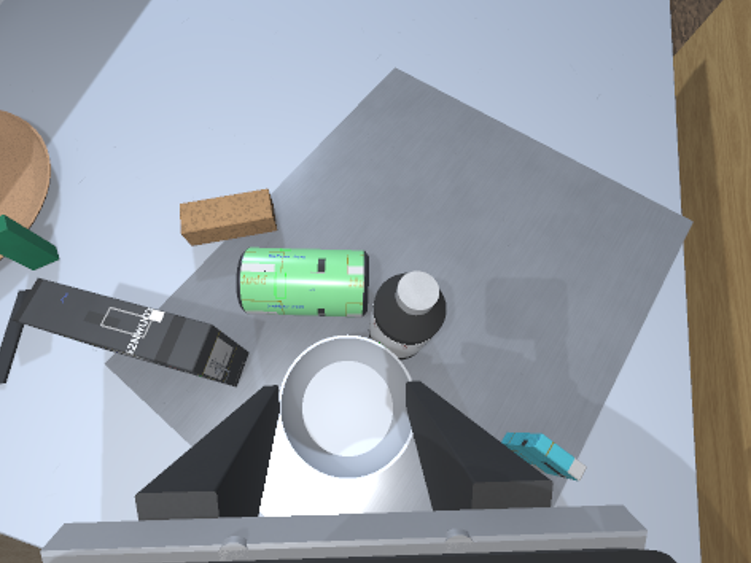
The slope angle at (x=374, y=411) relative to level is 0 degrees.
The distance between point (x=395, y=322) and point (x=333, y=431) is 130 millimetres.
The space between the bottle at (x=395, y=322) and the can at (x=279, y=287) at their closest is 5 millimetres.
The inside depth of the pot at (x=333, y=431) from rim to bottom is 51 millimetres.
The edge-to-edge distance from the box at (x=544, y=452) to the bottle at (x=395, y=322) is 108 millimetres.
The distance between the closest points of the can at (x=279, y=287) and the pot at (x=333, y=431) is 28 millimetres.
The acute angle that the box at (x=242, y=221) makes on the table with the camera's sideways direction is 13 degrees.
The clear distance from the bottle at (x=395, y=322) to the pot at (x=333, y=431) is 4 millimetres.
